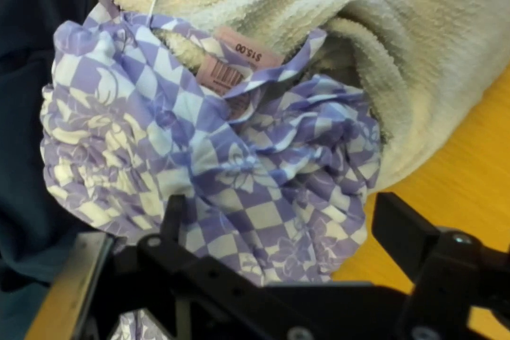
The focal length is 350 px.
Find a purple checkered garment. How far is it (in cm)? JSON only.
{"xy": [134, 114], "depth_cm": 15.4}
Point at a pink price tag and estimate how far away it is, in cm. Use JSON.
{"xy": [218, 77], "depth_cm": 18.1}
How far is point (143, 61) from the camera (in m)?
0.169
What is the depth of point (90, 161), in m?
0.176
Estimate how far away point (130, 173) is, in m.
0.164
